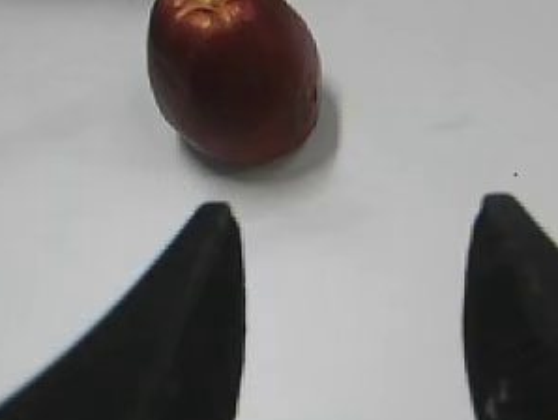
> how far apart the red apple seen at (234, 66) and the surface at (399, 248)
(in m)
0.102 m
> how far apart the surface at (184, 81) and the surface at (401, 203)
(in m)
0.105 m
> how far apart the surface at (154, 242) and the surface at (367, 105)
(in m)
0.113 m
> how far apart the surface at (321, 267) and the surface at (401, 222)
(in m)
0.039 m
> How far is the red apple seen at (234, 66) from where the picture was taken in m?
0.359 m
